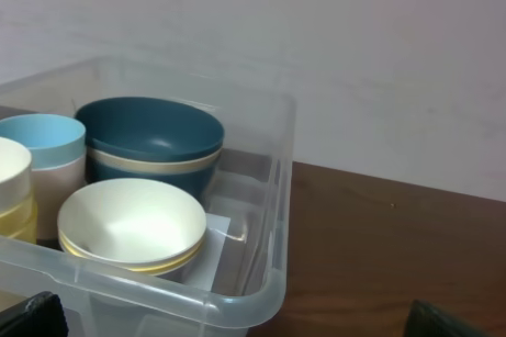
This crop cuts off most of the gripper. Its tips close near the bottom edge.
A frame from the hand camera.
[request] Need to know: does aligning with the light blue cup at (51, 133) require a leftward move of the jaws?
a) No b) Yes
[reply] b
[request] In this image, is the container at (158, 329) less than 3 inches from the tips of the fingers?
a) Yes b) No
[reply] b
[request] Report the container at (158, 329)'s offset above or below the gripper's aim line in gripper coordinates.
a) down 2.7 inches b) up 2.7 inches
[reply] a
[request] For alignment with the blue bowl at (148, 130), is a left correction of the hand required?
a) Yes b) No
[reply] a
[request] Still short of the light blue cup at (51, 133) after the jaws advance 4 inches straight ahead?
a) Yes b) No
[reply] a
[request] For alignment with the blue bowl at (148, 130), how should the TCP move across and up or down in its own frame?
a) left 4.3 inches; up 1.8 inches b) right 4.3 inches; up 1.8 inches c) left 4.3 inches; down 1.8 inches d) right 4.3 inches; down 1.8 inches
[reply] c
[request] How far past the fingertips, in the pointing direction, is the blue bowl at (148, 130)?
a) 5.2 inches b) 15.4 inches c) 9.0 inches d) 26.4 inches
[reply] b
